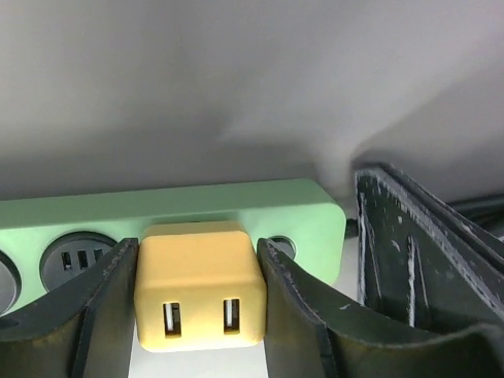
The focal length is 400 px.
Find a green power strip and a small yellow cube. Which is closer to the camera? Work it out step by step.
Green power strip: at (67, 219), depth: about 16.2 cm
Small yellow cube: at (199, 284), depth: about 12.5 cm
Comparison: 12.5 < 16.2
Answer: small yellow cube
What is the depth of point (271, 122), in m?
0.178
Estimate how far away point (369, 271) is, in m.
0.192
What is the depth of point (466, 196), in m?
0.208
